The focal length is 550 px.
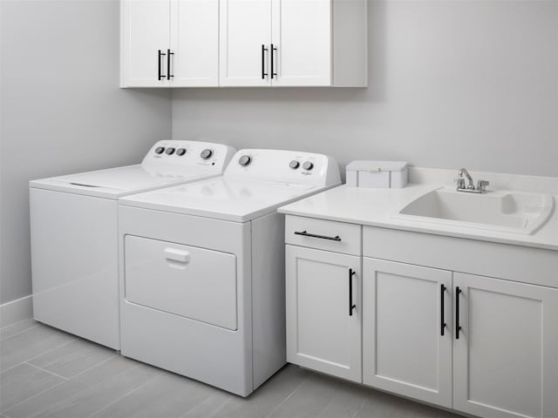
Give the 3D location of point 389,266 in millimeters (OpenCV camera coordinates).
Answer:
(401, 211, 2002)

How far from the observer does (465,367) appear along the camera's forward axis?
191 cm

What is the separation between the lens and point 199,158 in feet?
10.4

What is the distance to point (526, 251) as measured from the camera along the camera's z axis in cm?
173

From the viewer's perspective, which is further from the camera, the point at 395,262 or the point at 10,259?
the point at 10,259

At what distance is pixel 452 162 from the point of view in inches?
102

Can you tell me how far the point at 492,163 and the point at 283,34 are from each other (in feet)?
3.72

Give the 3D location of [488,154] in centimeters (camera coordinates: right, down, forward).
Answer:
(95, -25, 250)

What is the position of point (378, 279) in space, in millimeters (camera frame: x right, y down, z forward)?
(370, 260, 2043)

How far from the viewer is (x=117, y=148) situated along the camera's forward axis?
326 cm

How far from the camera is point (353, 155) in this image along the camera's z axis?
2867mm

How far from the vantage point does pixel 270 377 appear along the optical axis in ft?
7.75

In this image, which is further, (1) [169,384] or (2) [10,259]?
(2) [10,259]

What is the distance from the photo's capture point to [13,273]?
2857 mm

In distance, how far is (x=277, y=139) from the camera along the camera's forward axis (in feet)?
10.2

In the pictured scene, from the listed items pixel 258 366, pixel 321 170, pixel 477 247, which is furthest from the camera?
pixel 321 170

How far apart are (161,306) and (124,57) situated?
158 centimetres

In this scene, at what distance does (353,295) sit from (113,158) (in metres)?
1.82

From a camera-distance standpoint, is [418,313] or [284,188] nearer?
[418,313]

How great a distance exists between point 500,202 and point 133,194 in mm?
1607

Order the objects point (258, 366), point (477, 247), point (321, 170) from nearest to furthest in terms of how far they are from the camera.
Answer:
point (477, 247) → point (258, 366) → point (321, 170)

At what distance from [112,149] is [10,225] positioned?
72 cm

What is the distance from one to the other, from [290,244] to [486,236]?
0.77m
